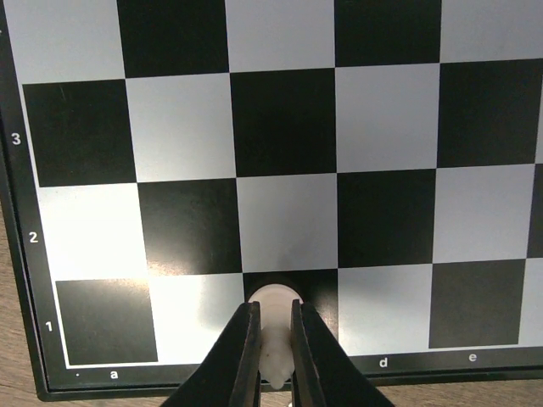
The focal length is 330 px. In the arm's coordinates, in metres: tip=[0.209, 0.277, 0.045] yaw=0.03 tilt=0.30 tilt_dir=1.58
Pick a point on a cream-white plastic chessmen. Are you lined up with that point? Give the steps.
Cream-white plastic chessmen: at (276, 297)
Going straight down, the gripper lands at: (275, 322)
Offset right in the picture: about 0.000 m
Offset up in the picture: about 0.003 m
Picture right, in the arm's axes = (cos(yaw), sin(yaw)) = (cos(0.03), sin(0.03)) = (1.000, 0.030)
Picture up, in the arm's axes = (-sin(yaw), cos(yaw)) = (-0.030, 1.000)
Move = offset right * picture right + offset up * picture up = 0.000 * (1.000, 0.030) + 0.003 * (-0.030, 1.000) = (0.000, 0.003) m
Goal = tip + move = (0.209, 0.277) + (0.000, 0.003) = (0.209, 0.280) m
Length of the move = sqrt(0.000^2 + 0.003^2) = 0.003 m
Lined up (within 0.02 m)? 0.003 < 0.02, so yes
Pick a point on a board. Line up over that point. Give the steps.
Board: at (340, 150)
Going straight down, the gripper lands at: (275, 322)
Offset right in the picture: about 0.020 m
Offset up in the picture: about 0.049 m
Picture right, in the arm's axes = (cos(yaw), sin(yaw)) = (cos(0.03), sin(0.03)) = (1.000, 0.030)
Picture up, in the arm's axes = (-sin(yaw), cos(yaw)) = (-0.030, 1.000)
Move = offset right * picture right + offset up * picture up = 0.020 * (1.000, 0.030) + 0.049 * (-0.030, 1.000) = (0.019, 0.050) m
Goal = tip + move = (0.209, 0.277) + (0.019, 0.050) = (0.228, 0.327) m
Length of the move = sqrt(0.019^2 + 0.050^2) = 0.053 m
Lined up to begin with (within 0.02 m)? 0.053 >= 0.02, so no
